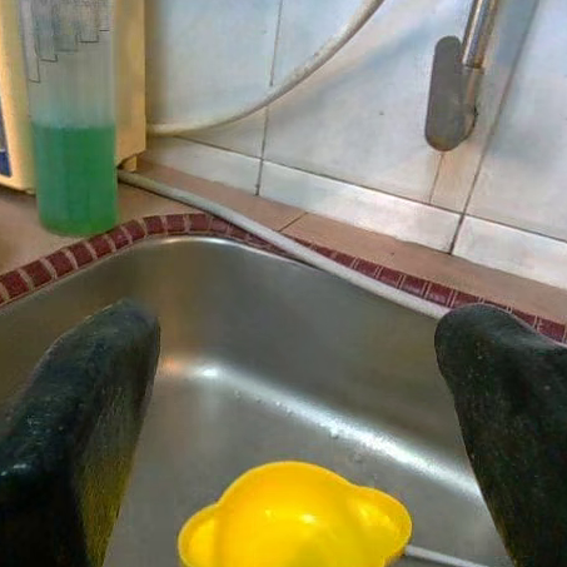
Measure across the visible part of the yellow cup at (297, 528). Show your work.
Actual span ≈ 14.4 cm
Edges: (182, 528), (412, 528)
Apparent span = 412 - 182 = 230 px
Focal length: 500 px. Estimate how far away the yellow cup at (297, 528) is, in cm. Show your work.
Distance from the camera = focal length * actual span / apparent span = 500 * 14.4 / 230 = 31.3 cm
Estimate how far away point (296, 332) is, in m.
0.423
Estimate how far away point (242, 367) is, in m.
0.461
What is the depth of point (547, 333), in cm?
33.6
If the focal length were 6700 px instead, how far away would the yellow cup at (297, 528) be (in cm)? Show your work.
Distance from the camera = focal length * actual span / apparent span = 6700 * 14.4 / 230 = 419.5 cm
